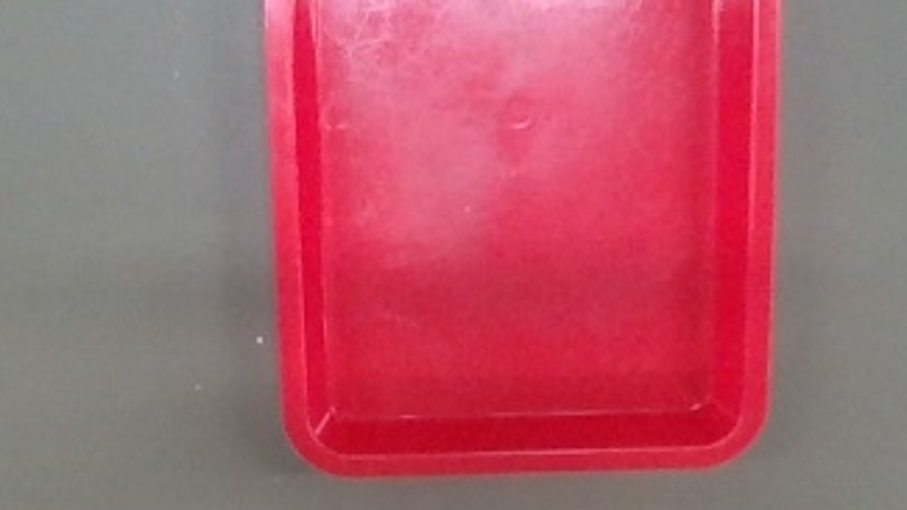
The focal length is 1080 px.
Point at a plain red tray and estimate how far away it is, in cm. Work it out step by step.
Location: (526, 34)
Endpoints: (275, 164), (774, 150)
Size in the image = sqrt((774 - 275)**2 + (164 - 150)**2) = 499 px
True size ~ 26.1 cm
Depth = focal length * true size / size in the image = 1080 * 26.1 / 499 = 56.5 cm
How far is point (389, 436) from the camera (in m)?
0.603
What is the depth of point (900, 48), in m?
0.581
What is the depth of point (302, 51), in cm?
56.8
